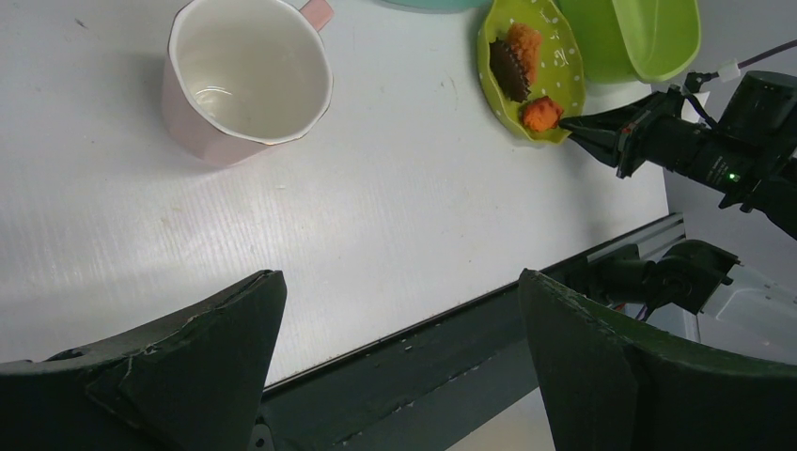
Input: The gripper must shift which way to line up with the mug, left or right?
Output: Left.
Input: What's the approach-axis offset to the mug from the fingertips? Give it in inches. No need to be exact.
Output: Roughly 7 in.
